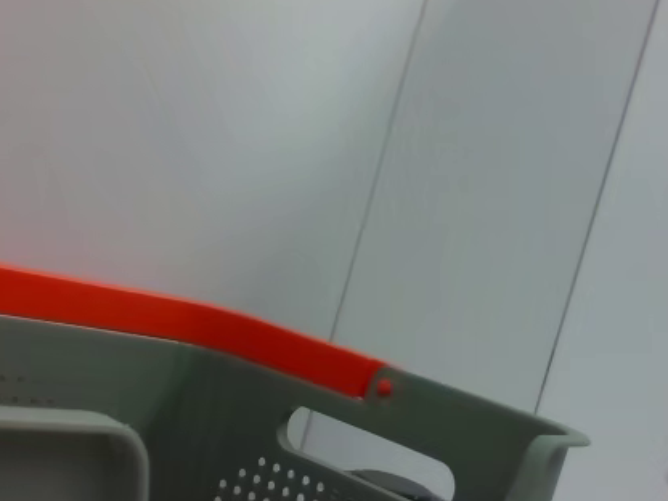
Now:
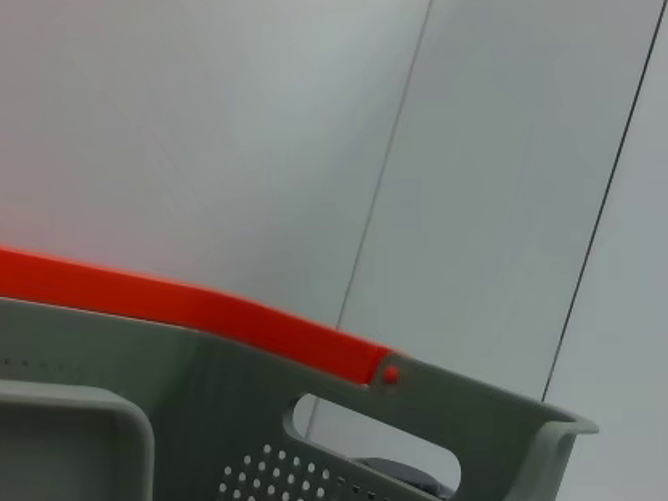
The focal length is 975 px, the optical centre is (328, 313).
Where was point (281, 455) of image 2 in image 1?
[276, 468]
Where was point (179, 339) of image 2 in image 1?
[173, 354]
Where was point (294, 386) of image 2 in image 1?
[288, 399]
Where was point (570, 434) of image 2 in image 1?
[562, 447]
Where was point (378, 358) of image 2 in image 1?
[371, 372]
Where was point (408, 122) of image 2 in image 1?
[399, 135]
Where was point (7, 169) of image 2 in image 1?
[0, 187]
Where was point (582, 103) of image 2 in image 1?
[572, 114]
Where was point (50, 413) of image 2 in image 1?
[46, 437]
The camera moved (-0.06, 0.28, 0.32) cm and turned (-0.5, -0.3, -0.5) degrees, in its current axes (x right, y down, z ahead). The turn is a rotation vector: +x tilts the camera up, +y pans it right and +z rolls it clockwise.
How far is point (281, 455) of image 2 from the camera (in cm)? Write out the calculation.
Match in image 1: (276, 468)
Lens distortion: small
Without the rotation = (276, 468) rotated by (0.5, 0.3, 0.5) degrees = (280, 459)
Disparity in y = 459 - 455 = 4 px, too small to triangulate
Estimated depth ≈ 53.0 cm
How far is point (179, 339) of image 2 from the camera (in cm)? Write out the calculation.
Match in image 1: (173, 354)
Lens distortion: small
Without the rotation = (173, 354) rotated by (0.5, 0.3, 0.5) degrees = (178, 344)
Disparity in y = 344 - 339 = 5 px, too small to triangulate
Estimated depth ≈ 54.1 cm
